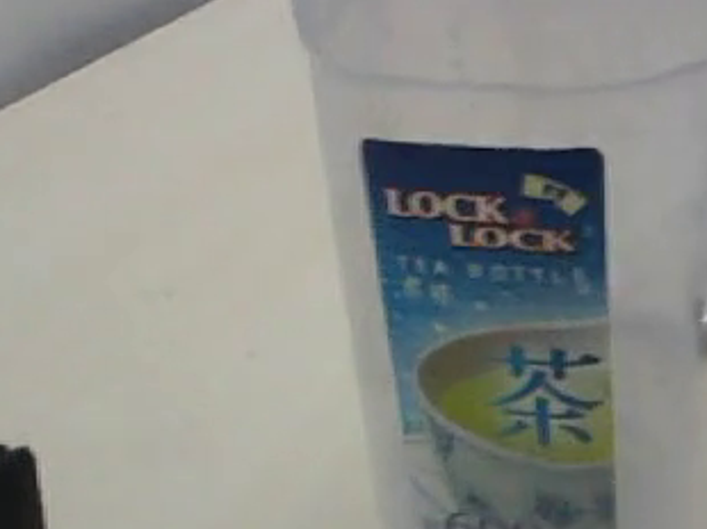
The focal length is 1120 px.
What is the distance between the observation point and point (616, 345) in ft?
0.591

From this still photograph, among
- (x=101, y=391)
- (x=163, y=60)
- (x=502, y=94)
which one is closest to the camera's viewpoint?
(x=502, y=94)

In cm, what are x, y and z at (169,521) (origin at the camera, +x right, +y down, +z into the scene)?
(-4.4, 6.3, 28.2)

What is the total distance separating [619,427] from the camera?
0.625ft

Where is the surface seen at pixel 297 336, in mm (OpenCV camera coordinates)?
(-16, 21, 337)

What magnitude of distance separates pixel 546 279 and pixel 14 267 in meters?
0.271

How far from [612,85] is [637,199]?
2.0 centimetres

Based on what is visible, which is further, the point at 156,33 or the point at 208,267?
the point at 156,33

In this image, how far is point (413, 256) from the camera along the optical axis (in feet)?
0.587

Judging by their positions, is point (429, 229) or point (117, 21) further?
point (117, 21)

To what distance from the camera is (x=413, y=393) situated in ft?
0.644

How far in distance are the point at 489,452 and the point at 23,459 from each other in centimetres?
9.7

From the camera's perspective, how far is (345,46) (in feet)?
0.539

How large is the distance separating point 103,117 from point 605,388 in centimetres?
35.8

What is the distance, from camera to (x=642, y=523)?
0.207 meters

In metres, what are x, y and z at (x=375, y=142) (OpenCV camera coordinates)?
(0.003, -0.018, 0.170)

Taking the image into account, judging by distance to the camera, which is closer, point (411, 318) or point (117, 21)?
point (411, 318)

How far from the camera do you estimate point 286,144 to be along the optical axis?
0.451m

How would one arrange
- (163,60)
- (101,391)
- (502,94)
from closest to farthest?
(502,94), (101,391), (163,60)

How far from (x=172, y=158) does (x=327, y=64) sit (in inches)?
11.56

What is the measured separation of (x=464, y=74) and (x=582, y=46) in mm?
17

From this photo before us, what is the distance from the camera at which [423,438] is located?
0.661ft

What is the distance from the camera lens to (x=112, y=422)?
12.54 inches
